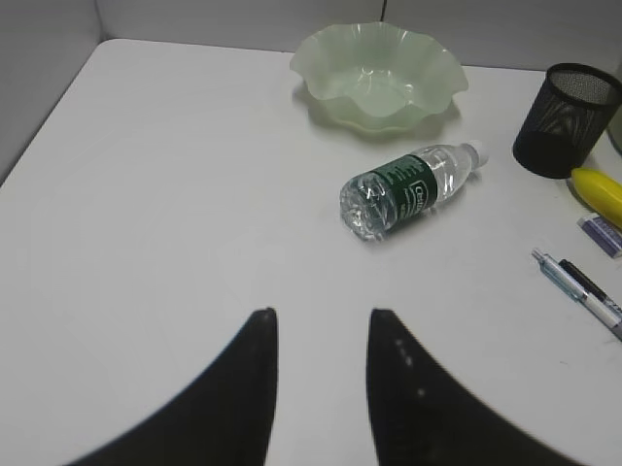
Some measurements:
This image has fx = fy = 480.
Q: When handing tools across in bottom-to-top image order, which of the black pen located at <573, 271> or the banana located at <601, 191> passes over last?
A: the banana
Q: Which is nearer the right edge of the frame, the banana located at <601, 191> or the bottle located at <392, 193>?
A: the banana
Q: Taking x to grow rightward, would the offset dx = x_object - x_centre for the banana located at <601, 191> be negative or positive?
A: positive
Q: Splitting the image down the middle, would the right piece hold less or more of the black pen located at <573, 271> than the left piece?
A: more
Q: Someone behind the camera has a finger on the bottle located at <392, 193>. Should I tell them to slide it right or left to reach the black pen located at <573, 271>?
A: right
